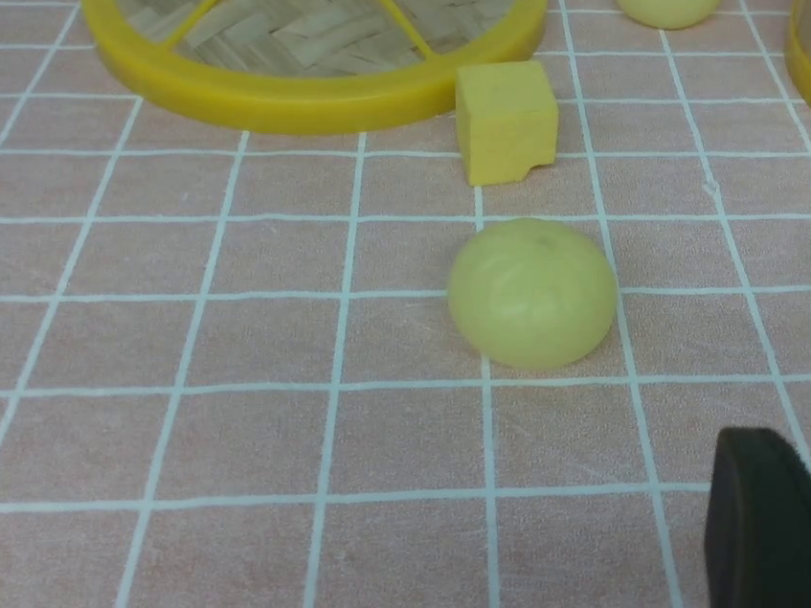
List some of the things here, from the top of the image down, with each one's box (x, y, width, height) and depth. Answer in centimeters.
yellow block: [456, 60, 102, 126]; 32.6 cm
light green round object: [448, 218, 171, 153]; 25.9 cm

